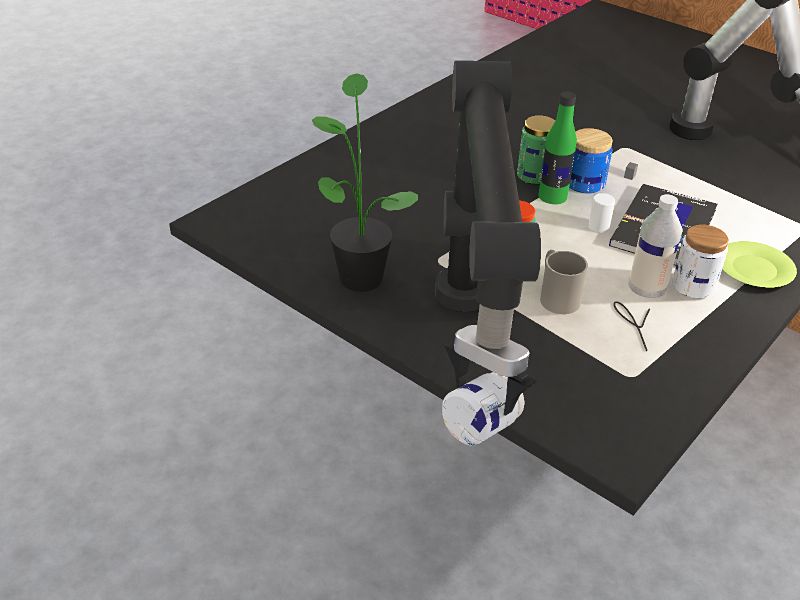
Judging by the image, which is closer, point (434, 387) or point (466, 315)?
point (434, 387)

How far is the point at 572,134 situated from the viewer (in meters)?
1.798

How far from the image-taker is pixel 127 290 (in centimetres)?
293.7

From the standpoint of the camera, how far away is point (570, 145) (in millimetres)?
1803

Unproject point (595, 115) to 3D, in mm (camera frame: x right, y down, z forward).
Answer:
(467, -441, 2191)

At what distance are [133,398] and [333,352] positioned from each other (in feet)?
1.920

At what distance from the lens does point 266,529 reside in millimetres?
2237

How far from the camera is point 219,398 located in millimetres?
2576

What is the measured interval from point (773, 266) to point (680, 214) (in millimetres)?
209

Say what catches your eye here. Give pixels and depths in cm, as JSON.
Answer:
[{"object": "plate", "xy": [758, 264], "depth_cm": 173.6}, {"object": "cylinder", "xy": [601, 212], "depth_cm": 178.0}]

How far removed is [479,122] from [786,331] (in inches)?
76.55

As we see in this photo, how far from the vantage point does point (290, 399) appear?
2.580 metres

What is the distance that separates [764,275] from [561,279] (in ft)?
1.403

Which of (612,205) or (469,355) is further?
(612,205)

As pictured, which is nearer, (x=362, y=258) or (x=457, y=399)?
(x=457, y=399)

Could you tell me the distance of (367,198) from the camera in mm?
1888

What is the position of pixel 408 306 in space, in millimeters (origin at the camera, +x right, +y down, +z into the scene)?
(15, 12, 1622)

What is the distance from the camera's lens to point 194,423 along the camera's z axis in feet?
8.205
